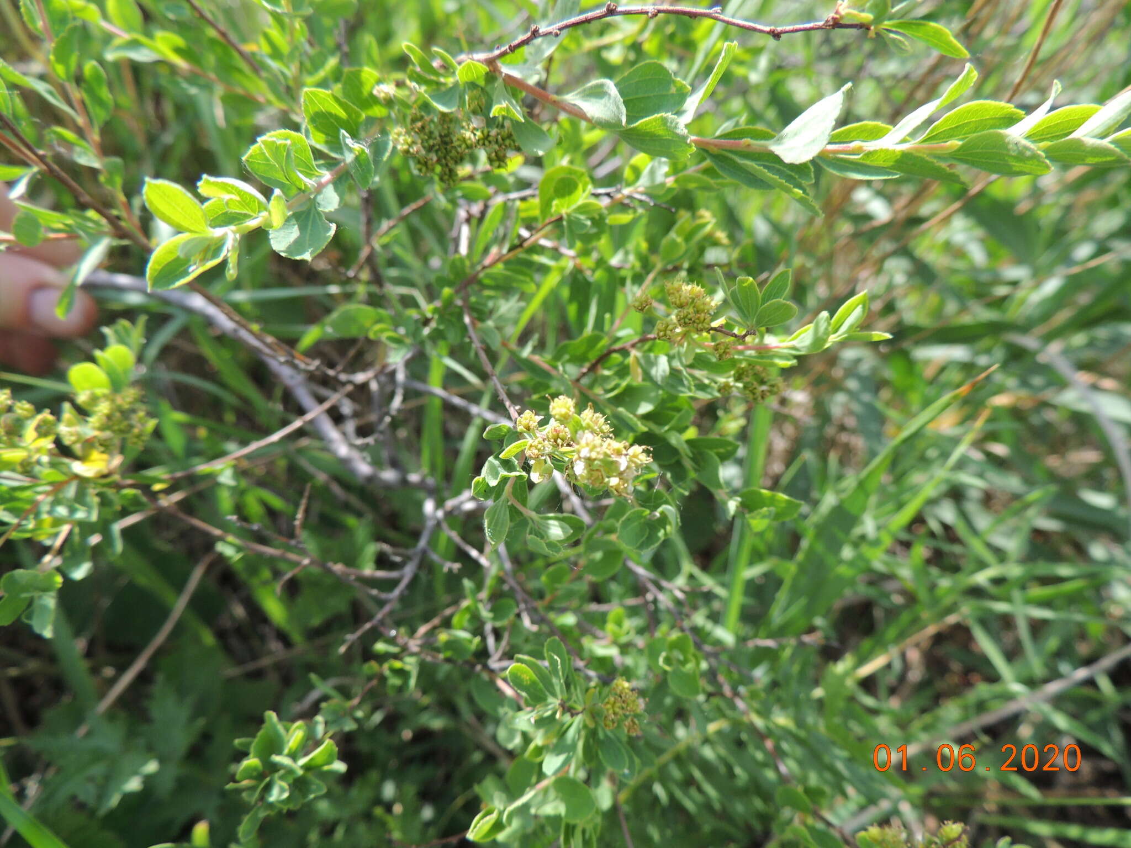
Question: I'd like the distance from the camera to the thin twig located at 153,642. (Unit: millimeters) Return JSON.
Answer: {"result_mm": 257}

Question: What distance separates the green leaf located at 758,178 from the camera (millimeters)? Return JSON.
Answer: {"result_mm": 141}

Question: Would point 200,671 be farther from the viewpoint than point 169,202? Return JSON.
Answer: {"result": true}

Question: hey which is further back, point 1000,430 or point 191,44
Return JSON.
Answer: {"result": "point 1000,430"}

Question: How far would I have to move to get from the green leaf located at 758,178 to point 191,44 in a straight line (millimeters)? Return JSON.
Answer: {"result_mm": 164}

